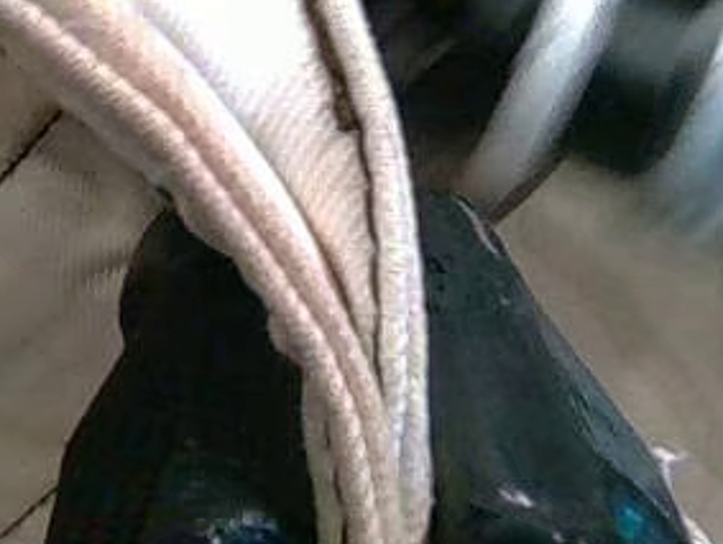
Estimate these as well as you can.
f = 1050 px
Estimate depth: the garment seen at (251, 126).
2.4 inches.
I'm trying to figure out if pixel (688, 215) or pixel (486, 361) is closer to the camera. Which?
Pixel (486, 361).
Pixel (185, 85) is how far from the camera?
2.4 inches.
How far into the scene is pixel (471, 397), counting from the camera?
2.5 inches.
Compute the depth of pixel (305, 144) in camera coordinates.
2.5 inches.
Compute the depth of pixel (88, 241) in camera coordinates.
3.7 inches.
